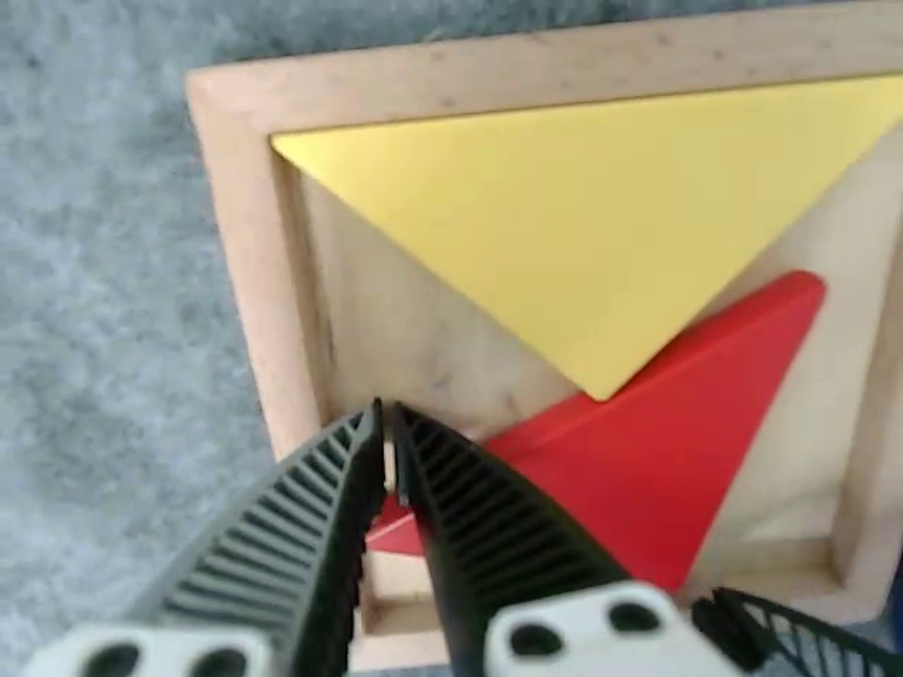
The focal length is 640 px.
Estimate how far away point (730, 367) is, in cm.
10.9
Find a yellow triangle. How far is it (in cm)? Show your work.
Pixel: (594, 222)
Edge pixels: (587, 104), (615, 389)
Apparent span = sqrt((615 - 587)**2 + (389 - 104)**2) = 286 px
Real span ~ 4.7 cm
Distance from the camera = focal length * real span / apparent span = 640 * 4.7 / 286 = 10.5 cm
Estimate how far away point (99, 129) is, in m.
0.098
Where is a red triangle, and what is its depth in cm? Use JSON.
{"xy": [641, 464], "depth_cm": 11.9}
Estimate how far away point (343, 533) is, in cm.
9.2
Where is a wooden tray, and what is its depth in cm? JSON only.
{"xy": [349, 323], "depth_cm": 11.1}
